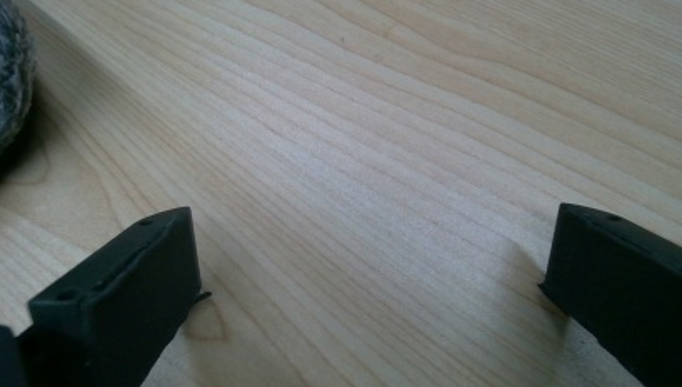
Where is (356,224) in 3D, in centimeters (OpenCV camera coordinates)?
(0.5, 0.9, 10.8)

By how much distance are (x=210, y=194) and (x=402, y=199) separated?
59 millimetres

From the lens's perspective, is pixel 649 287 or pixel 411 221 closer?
pixel 649 287

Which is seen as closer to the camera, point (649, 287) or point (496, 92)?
point (649, 287)

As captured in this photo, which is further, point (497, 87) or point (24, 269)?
point (497, 87)

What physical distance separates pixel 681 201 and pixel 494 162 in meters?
0.055

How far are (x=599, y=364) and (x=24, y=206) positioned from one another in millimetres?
168

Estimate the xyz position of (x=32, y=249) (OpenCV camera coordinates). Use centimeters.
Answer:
(-8.9, 1.6, 10.5)

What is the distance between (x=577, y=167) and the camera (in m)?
0.114

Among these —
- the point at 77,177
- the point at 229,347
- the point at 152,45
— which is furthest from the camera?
the point at 152,45

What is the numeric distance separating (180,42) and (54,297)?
4.66 inches

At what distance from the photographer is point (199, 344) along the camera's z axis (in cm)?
9.4

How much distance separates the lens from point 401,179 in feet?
0.376

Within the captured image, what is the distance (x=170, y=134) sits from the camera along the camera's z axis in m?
0.122

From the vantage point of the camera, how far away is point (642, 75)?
13.0cm

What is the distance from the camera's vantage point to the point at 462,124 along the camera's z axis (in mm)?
122

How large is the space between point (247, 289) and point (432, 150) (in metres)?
0.071

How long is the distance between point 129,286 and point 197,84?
0.092m

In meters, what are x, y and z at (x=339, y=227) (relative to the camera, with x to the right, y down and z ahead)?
(0.000, 0.010, 0.108)

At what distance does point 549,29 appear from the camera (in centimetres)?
14.1

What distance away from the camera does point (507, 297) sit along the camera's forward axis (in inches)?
3.89

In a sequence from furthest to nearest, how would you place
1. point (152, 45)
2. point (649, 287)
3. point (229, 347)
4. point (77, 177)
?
1. point (152, 45)
2. point (77, 177)
3. point (229, 347)
4. point (649, 287)

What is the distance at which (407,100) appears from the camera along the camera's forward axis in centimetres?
12.6
